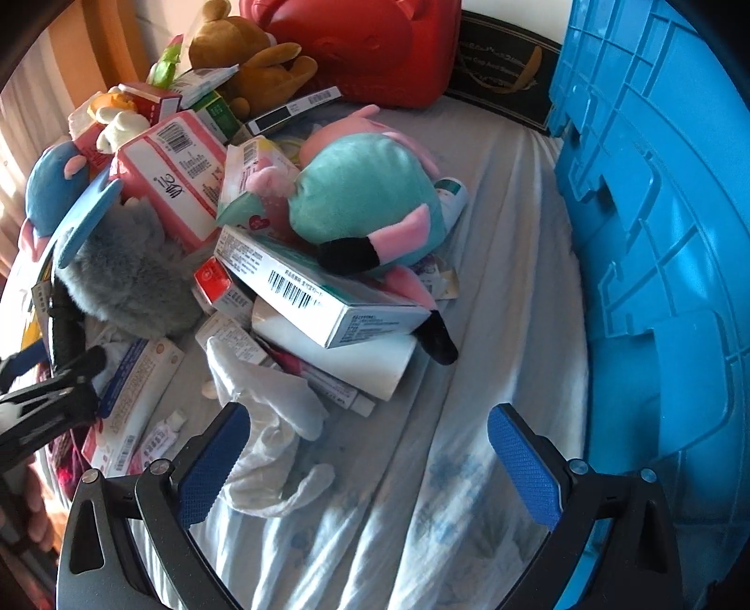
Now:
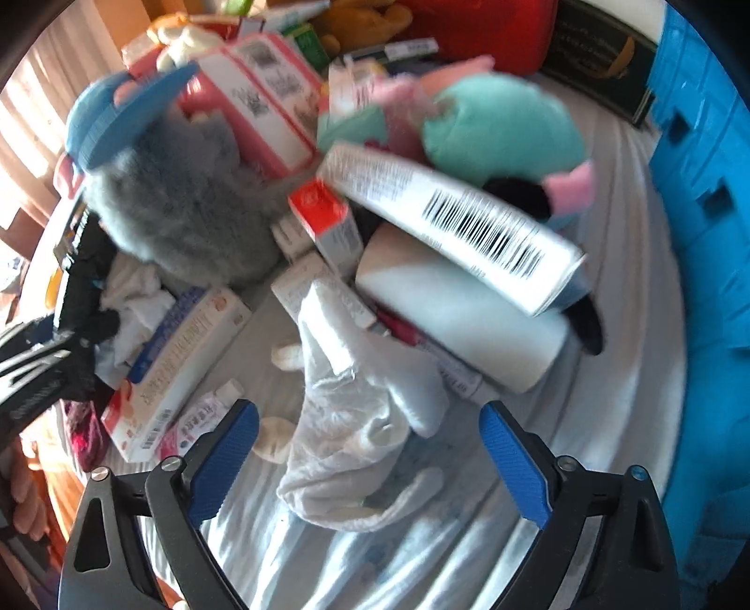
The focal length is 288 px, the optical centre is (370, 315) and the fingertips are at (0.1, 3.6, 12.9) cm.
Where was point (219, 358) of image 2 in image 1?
[164, 392]
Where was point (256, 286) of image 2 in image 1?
[188, 333]
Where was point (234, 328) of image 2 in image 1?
[172, 367]
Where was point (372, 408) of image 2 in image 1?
[268, 420]
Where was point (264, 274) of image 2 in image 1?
[192, 324]
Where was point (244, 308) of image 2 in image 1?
[178, 350]
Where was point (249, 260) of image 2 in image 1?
[177, 317]
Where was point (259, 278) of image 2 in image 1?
[188, 327]
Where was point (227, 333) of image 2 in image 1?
[167, 371]
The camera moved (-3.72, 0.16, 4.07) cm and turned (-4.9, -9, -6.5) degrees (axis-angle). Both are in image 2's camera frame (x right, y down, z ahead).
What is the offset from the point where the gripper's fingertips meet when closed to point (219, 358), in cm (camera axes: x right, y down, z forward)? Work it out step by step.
Match in image 1: (164, 392)
Lens distortion: too large to triangulate
Depth ~ 13.7 cm
Right of the camera ~ -8.0 cm
Down from the camera ~ 2.3 cm
Offset = (right, down, depth) - fingertips = (-8.0, 2.3, 13.7) - (0.1, 3.6, 12.9) = (-8.1, -1.3, 0.8) cm
Would the fingertips close on that exact spot? no
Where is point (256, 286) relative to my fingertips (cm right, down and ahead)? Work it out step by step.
Match in image 1: (188, 333)
Lens distortion: too large to triangulate
Depth ~ 14.9 cm
Right of the camera ~ -6.3 cm
Down from the camera ~ -1.6 cm
Offset = (right, down, depth) - fingertips = (-6.3, -1.6, 14.9) - (0.1, 3.6, 12.9) = (-6.4, -5.2, 2.0) cm
Would the fingertips close on that exact spot? no
